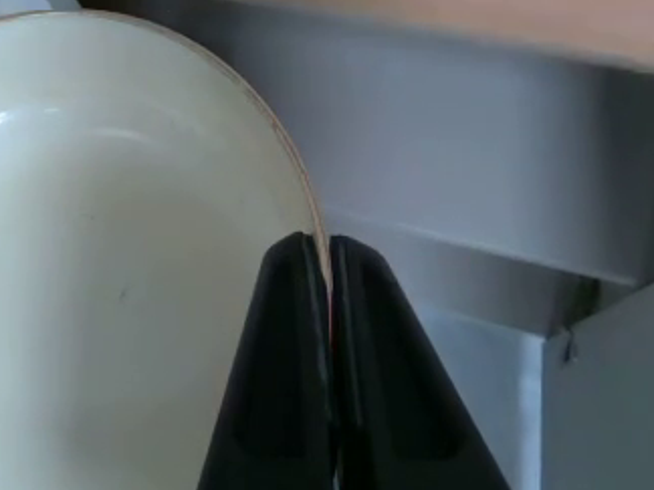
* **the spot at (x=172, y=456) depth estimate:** 5.7 inches
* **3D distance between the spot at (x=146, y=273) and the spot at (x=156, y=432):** 1.5 inches
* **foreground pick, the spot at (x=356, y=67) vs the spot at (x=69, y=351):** the spot at (x=69, y=351)
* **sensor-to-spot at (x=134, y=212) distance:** 6.2 inches
